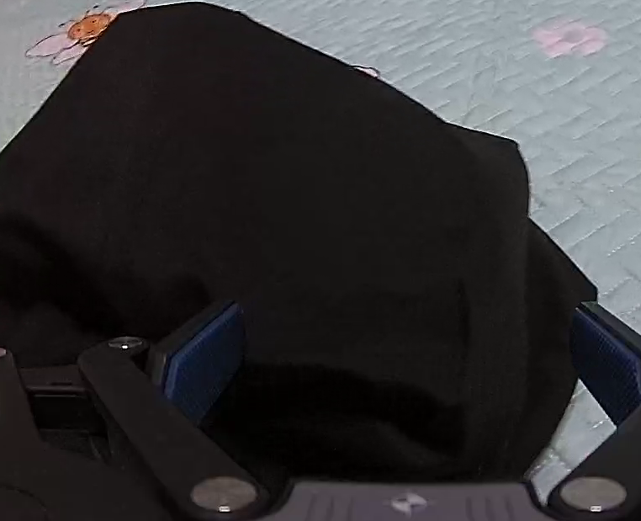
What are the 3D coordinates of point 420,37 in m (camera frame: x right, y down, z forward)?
(0.068, -0.156, 0.417)

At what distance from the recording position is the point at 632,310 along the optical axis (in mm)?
228

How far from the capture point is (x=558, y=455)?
0.197 meters

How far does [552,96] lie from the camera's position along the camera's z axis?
336 mm

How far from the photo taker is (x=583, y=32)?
374 millimetres

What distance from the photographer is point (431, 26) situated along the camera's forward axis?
0.424 meters

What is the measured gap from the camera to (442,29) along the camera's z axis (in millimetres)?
418

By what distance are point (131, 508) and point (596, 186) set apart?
0.889ft

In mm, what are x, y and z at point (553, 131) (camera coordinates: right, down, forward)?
(123, -67, 313)

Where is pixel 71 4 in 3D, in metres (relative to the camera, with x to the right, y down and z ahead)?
(-0.310, -0.292, 0.673)

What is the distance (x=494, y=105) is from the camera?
0.341 metres

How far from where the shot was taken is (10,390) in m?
0.082

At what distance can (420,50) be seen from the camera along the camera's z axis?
1.325 ft
